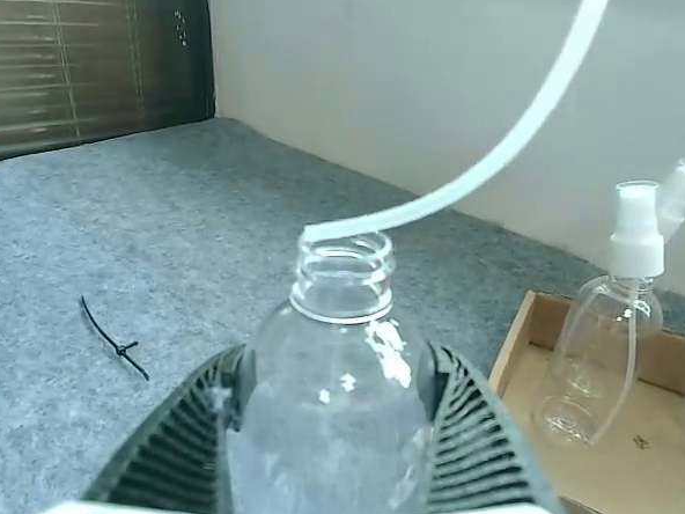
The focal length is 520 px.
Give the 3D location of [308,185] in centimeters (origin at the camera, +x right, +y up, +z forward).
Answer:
(-3.7, 7.8, 57.3)

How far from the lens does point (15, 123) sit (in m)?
0.615

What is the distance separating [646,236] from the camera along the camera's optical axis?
9.03 inches

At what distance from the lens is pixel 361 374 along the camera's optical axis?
0.339 ft

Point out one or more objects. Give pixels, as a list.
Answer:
- clear bottle (334, 432)

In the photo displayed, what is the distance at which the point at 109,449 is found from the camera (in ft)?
0.886

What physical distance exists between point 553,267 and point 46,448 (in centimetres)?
39.0

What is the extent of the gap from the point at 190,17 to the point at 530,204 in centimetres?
51.0

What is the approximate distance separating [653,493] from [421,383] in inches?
8.92

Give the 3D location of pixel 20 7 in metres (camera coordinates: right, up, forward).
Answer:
(-0.350, 0.271, 0.572)

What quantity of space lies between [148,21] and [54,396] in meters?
0.544

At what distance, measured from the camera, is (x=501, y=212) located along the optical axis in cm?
51.1

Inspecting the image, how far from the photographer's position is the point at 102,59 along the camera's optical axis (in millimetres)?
657

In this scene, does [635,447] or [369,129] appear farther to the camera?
[369,129]

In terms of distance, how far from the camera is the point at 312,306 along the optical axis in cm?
10.3

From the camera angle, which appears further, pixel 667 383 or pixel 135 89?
pixel 135 89

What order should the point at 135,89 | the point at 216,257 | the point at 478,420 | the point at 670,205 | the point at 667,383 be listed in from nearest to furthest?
the point at 478,420 → the point at 670,205 → the point at 667,383 → the point at 216,257 → the point at 135,89

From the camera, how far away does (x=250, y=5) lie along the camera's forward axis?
25.58 inches
